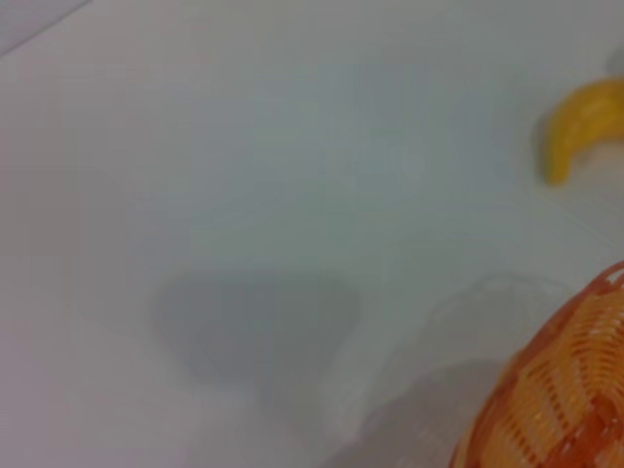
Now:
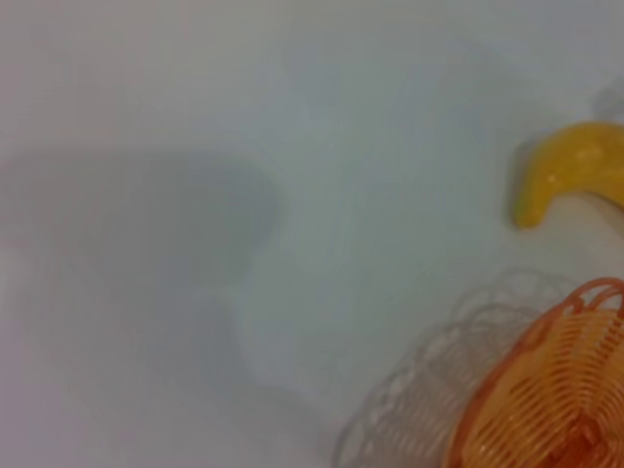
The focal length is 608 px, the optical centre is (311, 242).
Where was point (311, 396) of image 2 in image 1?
[427, 345]
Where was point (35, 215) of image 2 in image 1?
[213, 276]
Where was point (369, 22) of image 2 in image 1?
[393, 72]
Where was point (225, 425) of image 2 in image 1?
[373, 376]
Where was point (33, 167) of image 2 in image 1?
[202, 247]
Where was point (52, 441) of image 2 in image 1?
[267, 408]
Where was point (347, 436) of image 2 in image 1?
[462, 366]
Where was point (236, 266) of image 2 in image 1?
[348, 273]
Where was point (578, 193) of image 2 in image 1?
[604, 141]
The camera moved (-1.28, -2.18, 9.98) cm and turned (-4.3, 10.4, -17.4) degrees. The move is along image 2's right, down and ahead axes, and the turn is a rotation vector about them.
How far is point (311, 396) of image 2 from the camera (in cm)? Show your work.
Same point in image 1: (427, 345)
Lens distortion: small
With the camera's turn undone = (427, 345) rotated by (4.3, -10.4, 17.4) degrees = (288, 311)
Disparity in y = 311 - 396 = -85 px
Pixels from centre = 311 - 242 = 69 px
Depth = (focal length * move down - pixels from centre * move ahead) / disparity = (608 * (-2.18) - 69 * 9.98) / (-85) = (-1325.44 - 688.62) / (-85) = -2014.06 / (-85) = 23.7 cm
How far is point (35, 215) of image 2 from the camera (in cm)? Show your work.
Same point in image 1: (213, 276)
Lens distortion: small
With the camera's turn undone = (213, 276) rotated by (4.3, -10.4, 17.4) degrees = (98, 182)
Disparity in x = 98 - 35 = 63 px
Pixels from centre = 98 - 311 = -213 px
Depth = (focal length * move right - pixels from centre * move ahead) / disparity = (608 * (-1.28) - (-213) * 9.98) / 63 = (-778.24 - (-2125.74)) / 63 = 1347.5 / 63 = 21.4 cm
